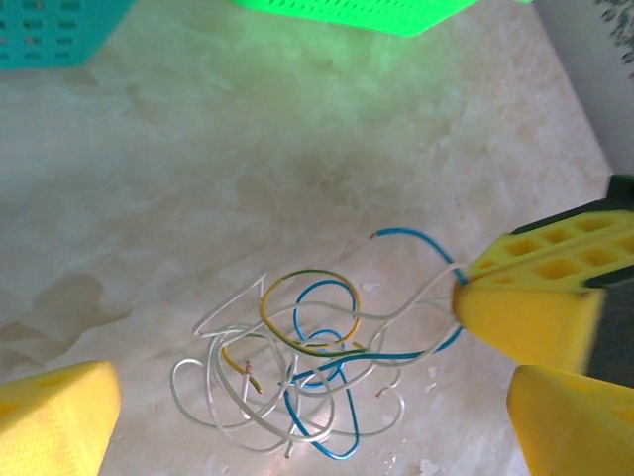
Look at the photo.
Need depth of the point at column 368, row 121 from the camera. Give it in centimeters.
It's roughly 27.5 centimeters from the lens.
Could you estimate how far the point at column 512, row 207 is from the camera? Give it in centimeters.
The camera is 34.7 centimeters from the point at column 512, row 207.
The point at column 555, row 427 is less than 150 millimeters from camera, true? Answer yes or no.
Yes.
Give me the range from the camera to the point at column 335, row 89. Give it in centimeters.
About 26.5 centimeters from the camera.
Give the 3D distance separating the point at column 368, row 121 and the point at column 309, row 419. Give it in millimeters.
Somewhere around 196 millimeters.
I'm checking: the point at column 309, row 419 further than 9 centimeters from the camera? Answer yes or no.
Yes.
